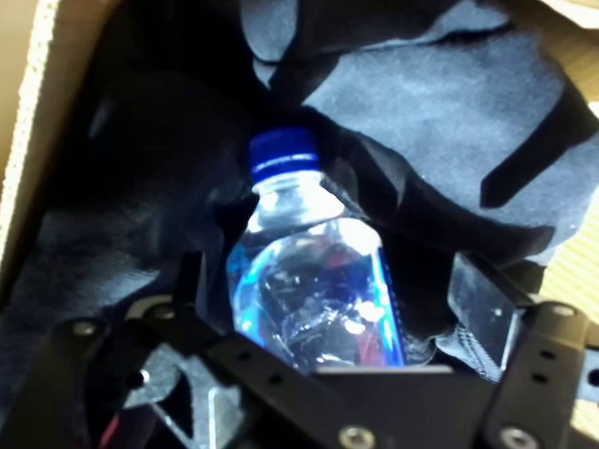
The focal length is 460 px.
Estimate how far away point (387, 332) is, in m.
0.159
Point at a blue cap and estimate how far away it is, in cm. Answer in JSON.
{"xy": [282, 151], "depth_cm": 17.1}
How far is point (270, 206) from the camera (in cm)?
17.3
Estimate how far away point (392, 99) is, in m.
0.157
